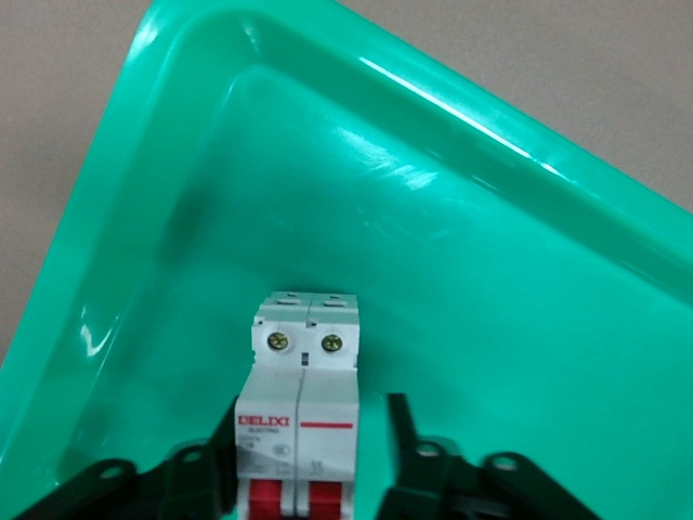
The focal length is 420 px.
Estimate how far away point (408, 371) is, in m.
0.184
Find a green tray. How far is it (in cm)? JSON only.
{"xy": [279, 146], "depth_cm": 16.4}
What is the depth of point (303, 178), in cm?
16.7
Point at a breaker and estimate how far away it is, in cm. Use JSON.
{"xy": [297, 405], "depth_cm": 11.9}
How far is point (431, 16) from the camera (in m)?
0.156
